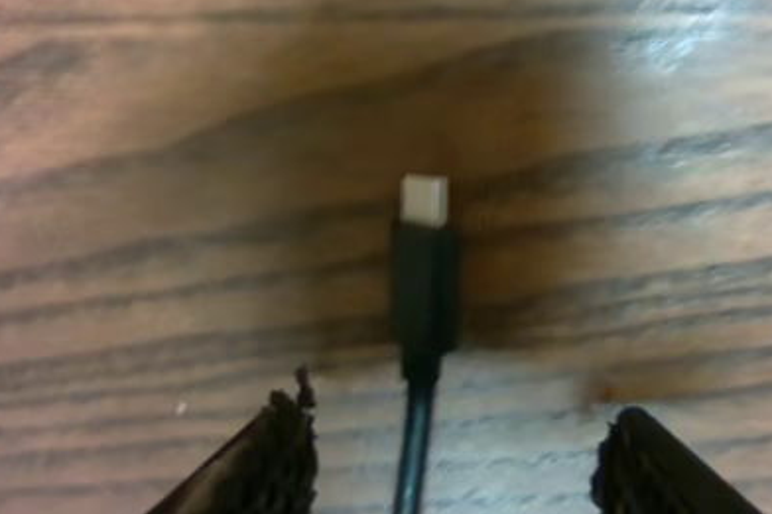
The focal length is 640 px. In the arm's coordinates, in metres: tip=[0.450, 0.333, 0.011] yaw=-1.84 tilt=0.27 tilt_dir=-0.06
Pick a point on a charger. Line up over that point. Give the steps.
Charger: at (422, 276)
Going straight down, the gripper lands at: (476, 398)
Error right in the image ≈ -0.009 m
Error up in the image ≈ 0.021 m
Image right, in the arm's axes = (cos(yaw), sin(yaw)) = (cos(-1.84), sin(-1.84)) = (-0.266, -0.964)
Image up, in the arm's axes = (-sin(yaw), cos(yaw)) = (0.964, -0.266)
Move = error right · image right + error up · image up = -0.009 · (-0.266, -0.964) + 0.021 · (0.964, -0.266) = (0.023, 0.003) m
Target = tip + move = (0.450, 0.333) + (0.023, 0.003) = (0.473, 0.336) m
Length of the move = √(0.023² + 0.003²) = 0.023 m
Lined up before moving (within 0.02 m)? 0.023 ≥ 0.02, so no
